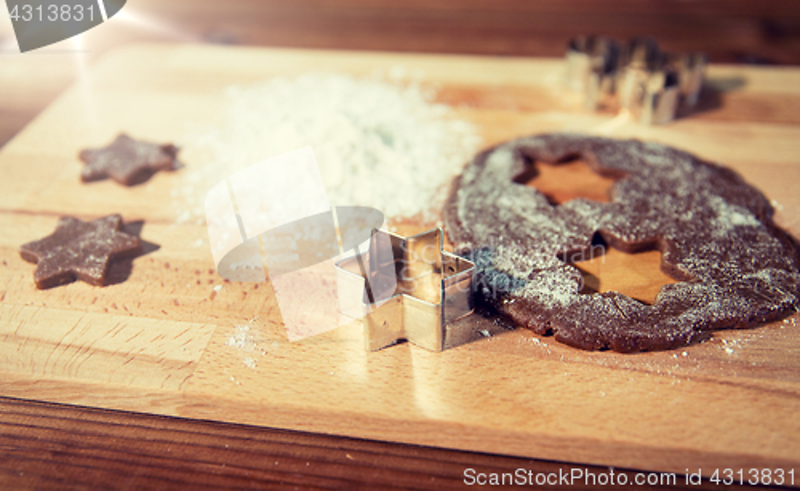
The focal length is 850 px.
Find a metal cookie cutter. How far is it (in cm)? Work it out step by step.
Position in the image: (407, 290)
Edge pixels: (336, 280), (471, 299)
Apparent size = sqrt((471 - 336)^2 + (299 - 280)^2) = 136 px
Physical size ≈ 4.9 cm
Distance from the camera = focal length * physical size / apparent size = 850 * 4.9 / 136 = 30.6 cm
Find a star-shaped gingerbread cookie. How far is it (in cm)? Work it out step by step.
Position in the image: (79, 251)
Edge pixels: (23, 258), (138, 237)
Apparent size = sqrt((138 - 23)^2 + (258 - 237)^2) = 117 px
Physical size ≈ 4.6 cm
Distance from the camera = focal length * physical size / apparent size = 850 * 4.6 / 117 = 33.4 cm
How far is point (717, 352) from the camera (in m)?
0.293
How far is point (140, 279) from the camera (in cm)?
33.1
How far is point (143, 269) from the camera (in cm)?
33.5
